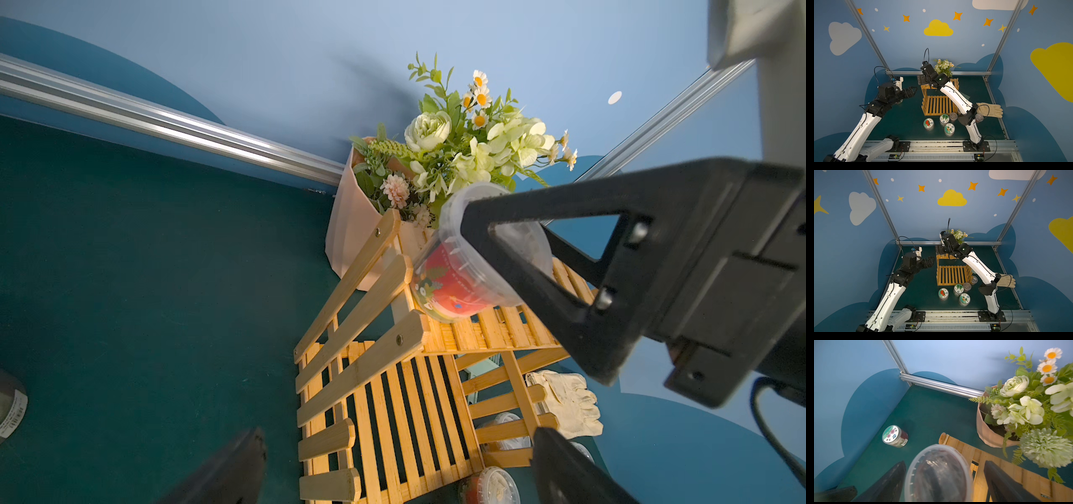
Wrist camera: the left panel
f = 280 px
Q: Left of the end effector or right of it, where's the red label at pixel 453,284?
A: Right.
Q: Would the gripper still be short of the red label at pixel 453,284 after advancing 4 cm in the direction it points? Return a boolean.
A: True
